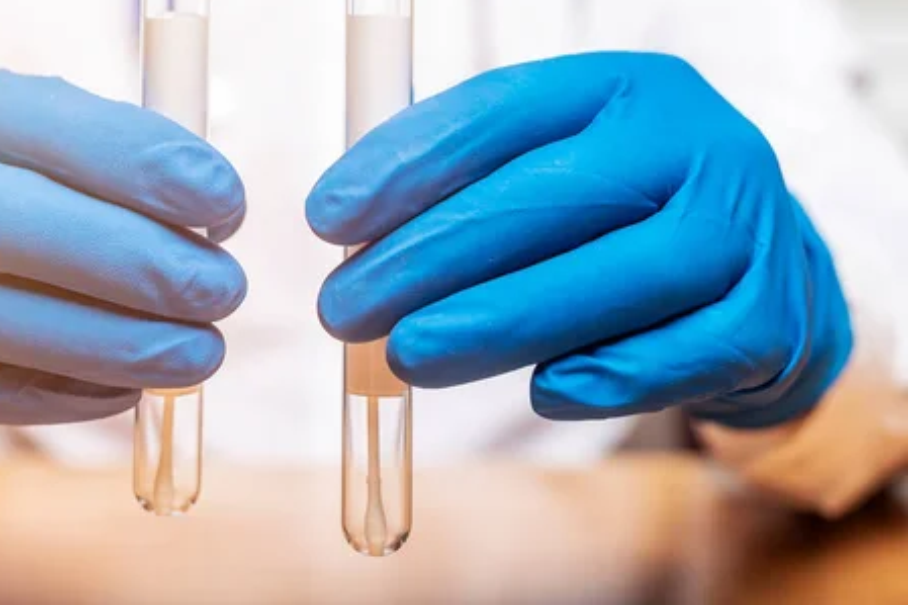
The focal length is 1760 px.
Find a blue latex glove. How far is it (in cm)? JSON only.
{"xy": [587, 247], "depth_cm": 45.2}
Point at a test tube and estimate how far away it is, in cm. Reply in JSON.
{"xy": [371, 110], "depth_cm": 43.6}
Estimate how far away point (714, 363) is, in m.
0.46
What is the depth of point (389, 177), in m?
0.43
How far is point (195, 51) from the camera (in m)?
0.43
